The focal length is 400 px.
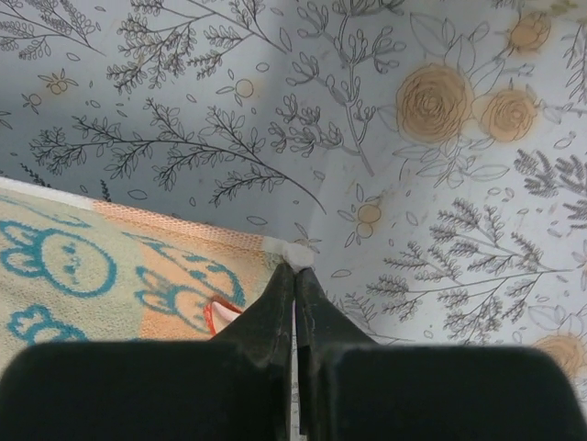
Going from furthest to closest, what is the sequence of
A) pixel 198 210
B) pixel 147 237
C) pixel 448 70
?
pixel 198 210 → pixel 448 70 → pixel 147 237

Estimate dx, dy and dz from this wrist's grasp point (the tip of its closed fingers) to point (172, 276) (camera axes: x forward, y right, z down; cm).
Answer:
(3.4, -5.6, 0.6)

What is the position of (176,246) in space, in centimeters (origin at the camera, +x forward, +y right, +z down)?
(17.6, -5.2, 1.2)

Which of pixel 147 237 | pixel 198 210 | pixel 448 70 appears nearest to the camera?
pixel 147 237

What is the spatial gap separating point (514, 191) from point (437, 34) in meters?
0.094

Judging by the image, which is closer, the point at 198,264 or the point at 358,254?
the point at 198,264

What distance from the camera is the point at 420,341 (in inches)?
9.73

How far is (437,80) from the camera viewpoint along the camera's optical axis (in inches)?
7.96

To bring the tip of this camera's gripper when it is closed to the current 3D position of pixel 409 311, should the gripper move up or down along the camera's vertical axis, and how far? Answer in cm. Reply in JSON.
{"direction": "down", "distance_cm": 3.7}

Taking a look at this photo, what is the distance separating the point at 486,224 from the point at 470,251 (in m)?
0.018

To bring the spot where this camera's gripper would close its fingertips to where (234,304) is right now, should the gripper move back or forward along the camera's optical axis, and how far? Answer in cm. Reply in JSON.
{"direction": "forward", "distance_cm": 3.6}

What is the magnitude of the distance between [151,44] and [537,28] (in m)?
0.191

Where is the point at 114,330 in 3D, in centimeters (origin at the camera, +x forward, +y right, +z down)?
(20.1, -9.1, 5.6)

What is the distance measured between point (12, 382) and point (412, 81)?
0.207 meters

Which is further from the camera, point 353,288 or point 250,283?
point 353,288

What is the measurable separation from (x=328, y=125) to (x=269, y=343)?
0.153 m

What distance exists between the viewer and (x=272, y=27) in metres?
0.195

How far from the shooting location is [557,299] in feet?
0.781

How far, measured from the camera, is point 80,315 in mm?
200

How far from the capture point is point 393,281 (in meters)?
0.235

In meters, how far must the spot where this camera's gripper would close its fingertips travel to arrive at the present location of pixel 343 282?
0.092

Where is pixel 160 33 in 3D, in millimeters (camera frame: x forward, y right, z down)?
(196, -66, -92)

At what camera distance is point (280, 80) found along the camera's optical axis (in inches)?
7.97

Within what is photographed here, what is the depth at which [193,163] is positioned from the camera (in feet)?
0.704

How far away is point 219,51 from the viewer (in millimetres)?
199

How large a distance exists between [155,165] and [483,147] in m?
0.177
